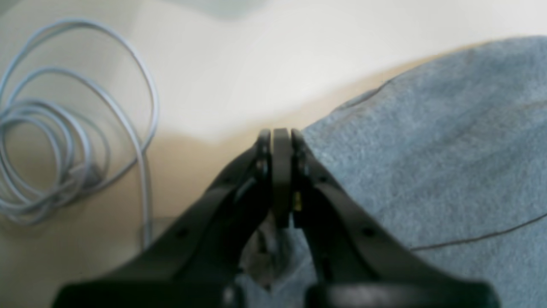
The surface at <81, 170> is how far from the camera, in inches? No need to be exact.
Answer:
approximately 7 in
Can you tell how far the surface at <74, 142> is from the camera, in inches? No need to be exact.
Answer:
approximately 7 in
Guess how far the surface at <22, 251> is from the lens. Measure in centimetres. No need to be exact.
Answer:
approximately 18 cm
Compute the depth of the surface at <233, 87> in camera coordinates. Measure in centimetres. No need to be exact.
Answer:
approximately 19 cm
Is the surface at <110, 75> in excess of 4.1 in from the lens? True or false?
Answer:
true
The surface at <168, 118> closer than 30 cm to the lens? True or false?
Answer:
true
